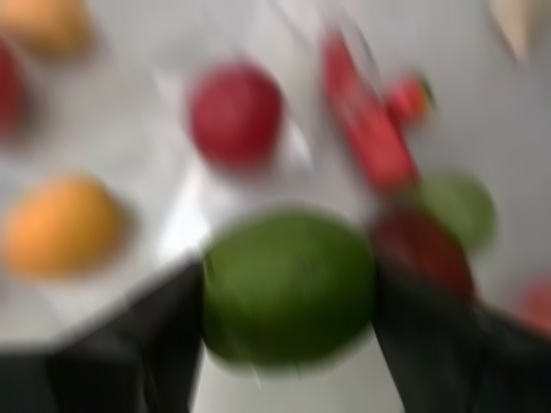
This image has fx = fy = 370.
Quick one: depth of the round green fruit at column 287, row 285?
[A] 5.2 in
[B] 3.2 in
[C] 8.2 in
B
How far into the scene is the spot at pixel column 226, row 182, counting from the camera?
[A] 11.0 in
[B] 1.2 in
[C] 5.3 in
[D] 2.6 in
A
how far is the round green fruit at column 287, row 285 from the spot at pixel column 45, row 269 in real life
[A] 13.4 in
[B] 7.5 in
B
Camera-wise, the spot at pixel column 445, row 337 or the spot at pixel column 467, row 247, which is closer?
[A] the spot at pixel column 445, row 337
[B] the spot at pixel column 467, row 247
A
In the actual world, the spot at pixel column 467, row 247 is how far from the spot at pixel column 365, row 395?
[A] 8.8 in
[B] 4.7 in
B
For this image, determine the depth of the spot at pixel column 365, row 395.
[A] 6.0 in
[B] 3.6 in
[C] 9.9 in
C
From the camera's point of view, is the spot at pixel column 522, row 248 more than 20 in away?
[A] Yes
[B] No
B
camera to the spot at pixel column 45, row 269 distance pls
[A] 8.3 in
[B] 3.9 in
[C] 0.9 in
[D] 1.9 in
A
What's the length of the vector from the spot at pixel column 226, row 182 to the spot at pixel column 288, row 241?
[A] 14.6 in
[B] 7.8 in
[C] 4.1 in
B
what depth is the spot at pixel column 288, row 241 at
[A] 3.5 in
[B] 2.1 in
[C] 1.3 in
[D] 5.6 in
A
